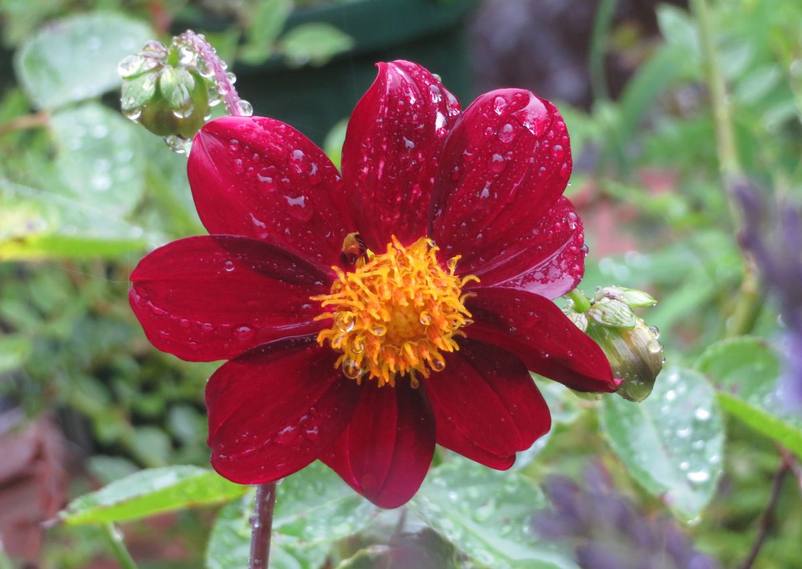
- The flower disc florets @ <395, 313> are how far from point <413, 275>? In centimetres, please. Answer in a sentence.
- They're about 0.8 centimetres apart.
- Camera-to-flower disc florets range? In centimetres, please. Answer in a sentence.
- It's 23.7 centimetres away.
- How far back from the lens is the red dahlia flower? In centimetres, please. Tell me briefly.
- Roughly 23.5 centimetres from the viewpoint.
- Estimate the camera's range to the leaf with water drops @ <151, 495>. In centimetres, please. Tell me briefly.
- Maybe 25.9 centimetres.
- The dark red petal @ <224, 296> is how far from the camera? In centimetres, please. Tell me briefly.
- Looks like 22.3 centimetres.
